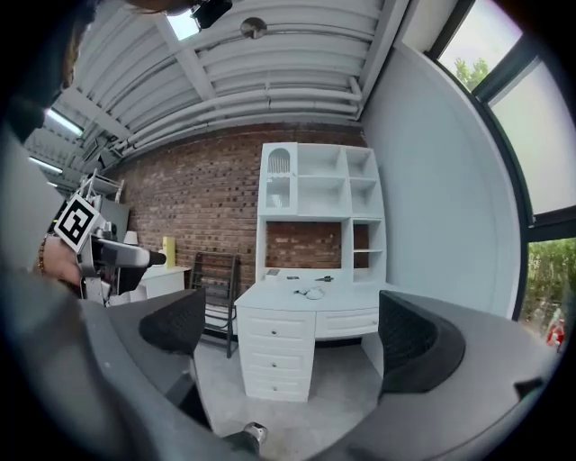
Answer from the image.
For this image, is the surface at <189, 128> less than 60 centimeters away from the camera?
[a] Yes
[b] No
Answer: [b]
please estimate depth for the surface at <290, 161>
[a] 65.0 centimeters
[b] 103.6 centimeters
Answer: [b]
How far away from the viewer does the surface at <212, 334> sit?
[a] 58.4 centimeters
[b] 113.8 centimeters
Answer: [b]
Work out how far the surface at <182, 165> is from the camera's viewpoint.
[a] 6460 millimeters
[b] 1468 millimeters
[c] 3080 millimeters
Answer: [b]
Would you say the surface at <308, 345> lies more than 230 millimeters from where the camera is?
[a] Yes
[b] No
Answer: [a]
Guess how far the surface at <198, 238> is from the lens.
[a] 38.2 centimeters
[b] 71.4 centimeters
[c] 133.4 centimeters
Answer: [c]
